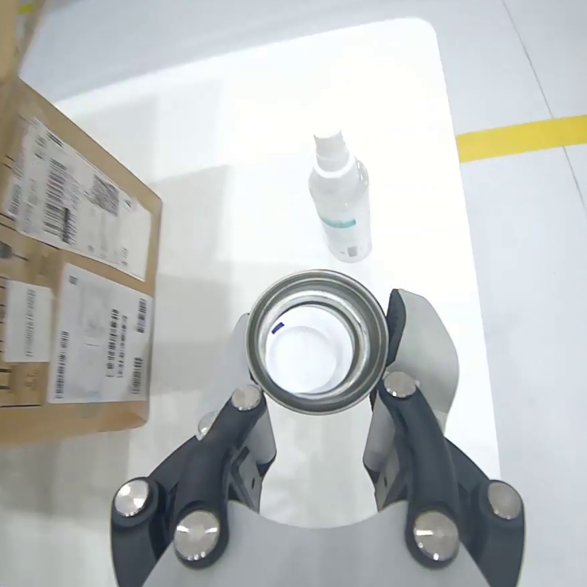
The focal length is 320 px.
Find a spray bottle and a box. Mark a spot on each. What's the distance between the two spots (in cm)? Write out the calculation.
Spray bottle: at (342, 204), depth ≈ 20.5 cm
Box: at (50, 271), depth ≈ 21.5 cm
Difference across the image ≈ 20.3 cm
Depth difference = 21.5 − 20.5 = 1.0 cm
Distance = √(difference across the image² + depth difference²) = √(20.3² + 1.0²) = 20.3 cm
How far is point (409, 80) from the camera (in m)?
0.320
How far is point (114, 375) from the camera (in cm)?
26.1
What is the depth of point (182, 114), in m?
0.362
